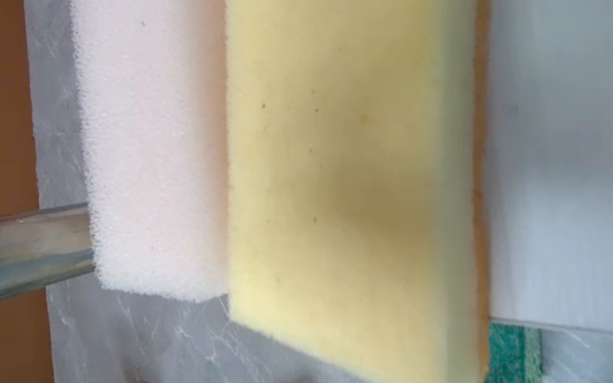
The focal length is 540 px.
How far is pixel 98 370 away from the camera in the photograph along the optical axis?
17.94 inches

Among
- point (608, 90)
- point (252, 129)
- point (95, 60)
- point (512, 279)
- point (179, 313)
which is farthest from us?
point (179, 313)

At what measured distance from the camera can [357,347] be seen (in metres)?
0.122

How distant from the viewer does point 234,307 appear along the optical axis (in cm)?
15.5

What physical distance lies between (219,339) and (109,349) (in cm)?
14.8

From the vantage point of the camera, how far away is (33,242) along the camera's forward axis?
20.7 cm

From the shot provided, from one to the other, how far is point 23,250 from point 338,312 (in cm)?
13.1

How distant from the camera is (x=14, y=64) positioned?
21.04 inches

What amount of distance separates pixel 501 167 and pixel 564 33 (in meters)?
0.030

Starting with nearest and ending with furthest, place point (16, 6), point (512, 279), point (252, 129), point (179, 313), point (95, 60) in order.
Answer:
point (512, 279) < point (252, 129) < point (95, 60) < point (179, 313) < point (16, 6)

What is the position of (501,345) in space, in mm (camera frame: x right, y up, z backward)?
(62, -45, -170)

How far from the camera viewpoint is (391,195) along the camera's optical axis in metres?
0.110

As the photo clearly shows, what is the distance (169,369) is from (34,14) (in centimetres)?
30.7

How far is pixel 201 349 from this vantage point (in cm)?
34.3

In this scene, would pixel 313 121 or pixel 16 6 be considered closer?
pixel 313 121

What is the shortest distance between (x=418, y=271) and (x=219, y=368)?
0.246 meters

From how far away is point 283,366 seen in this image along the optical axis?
0.286 m

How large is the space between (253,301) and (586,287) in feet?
0.270

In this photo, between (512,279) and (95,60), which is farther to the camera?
(95,60)

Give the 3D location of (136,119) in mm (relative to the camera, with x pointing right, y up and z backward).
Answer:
(-52, 22, -175)

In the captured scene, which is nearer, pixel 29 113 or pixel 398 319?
pixel 398 319

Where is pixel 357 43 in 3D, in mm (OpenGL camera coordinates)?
(11, 30, -110)

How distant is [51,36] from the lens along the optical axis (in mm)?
458
